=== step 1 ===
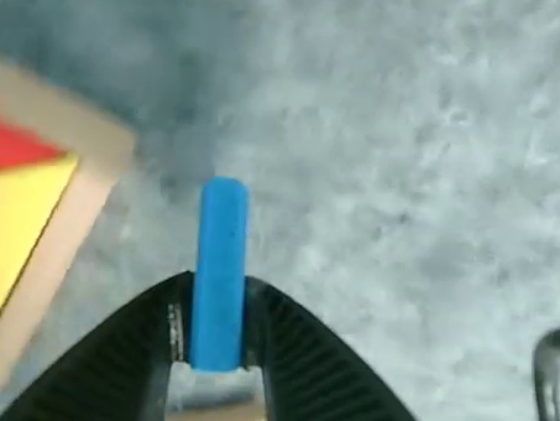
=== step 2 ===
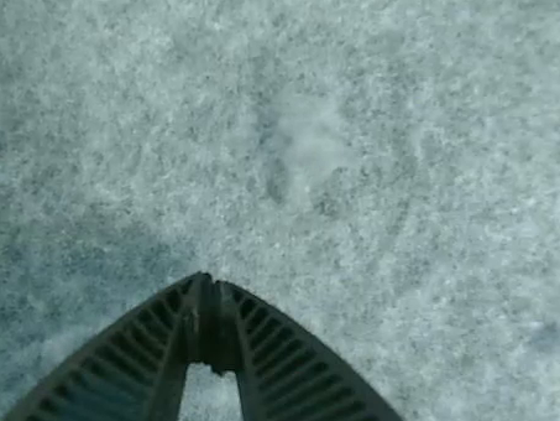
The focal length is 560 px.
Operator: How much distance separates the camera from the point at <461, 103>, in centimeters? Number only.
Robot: 15.4
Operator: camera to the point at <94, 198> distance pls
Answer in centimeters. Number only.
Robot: 16.4
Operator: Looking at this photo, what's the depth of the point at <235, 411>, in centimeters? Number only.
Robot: 15.8
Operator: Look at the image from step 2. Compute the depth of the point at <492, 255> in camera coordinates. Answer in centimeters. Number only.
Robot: 15.3
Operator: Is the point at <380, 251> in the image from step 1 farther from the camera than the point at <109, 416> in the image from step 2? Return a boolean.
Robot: True
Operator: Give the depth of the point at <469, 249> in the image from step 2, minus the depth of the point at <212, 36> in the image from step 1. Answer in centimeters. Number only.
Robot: 3.2
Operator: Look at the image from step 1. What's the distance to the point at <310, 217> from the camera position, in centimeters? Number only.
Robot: 14.7
